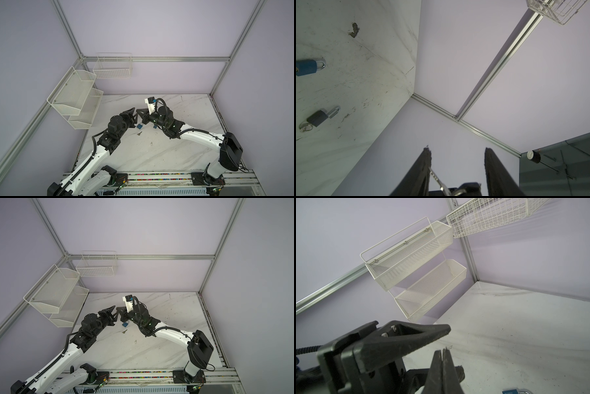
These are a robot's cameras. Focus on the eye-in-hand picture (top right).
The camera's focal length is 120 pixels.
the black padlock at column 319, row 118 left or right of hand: left
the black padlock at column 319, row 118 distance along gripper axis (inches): 6.4
